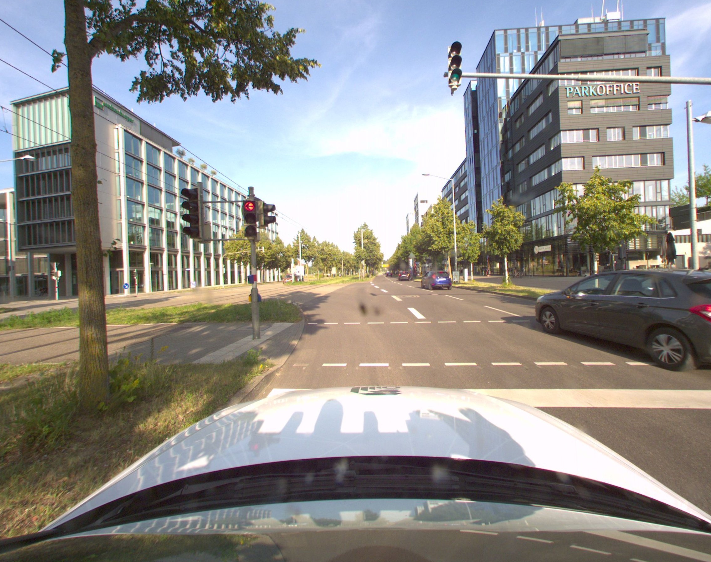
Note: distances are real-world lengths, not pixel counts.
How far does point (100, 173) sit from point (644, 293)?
7835 mm

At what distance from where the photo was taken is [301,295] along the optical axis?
1966 cm

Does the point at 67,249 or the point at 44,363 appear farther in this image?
the point at 67,249

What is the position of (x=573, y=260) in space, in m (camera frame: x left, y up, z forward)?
(-31.11, 2.91, 41.69)

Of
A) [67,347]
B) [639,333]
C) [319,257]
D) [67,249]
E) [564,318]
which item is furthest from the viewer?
[319,257]

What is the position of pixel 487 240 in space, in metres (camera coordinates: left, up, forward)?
(-9.59, 2.92, 21.47)

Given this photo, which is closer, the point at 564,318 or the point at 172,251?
the point at 564,318

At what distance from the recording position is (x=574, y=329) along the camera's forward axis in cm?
615

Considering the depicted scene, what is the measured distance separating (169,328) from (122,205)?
48862mm

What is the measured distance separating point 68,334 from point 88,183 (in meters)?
7.87

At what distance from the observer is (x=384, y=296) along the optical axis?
695 inches

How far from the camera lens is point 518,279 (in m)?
36.3

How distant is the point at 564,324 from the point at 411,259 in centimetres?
5710

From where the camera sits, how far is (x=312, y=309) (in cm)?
1222

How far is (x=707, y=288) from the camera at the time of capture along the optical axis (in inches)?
153

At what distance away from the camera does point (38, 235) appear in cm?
4580

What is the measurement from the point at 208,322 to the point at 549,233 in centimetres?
4355

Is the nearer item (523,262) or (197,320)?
(197,320)

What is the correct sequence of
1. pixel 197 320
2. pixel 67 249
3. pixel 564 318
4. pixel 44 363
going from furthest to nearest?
pixel 67 249 → pixel 197 320 → pixel 564 318 → pixel 44 363

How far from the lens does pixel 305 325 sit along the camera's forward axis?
899 cm

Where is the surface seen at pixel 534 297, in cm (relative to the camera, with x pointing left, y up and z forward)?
(-844, -76, 1395)

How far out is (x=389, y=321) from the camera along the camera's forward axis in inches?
361

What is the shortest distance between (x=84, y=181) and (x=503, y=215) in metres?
21.5
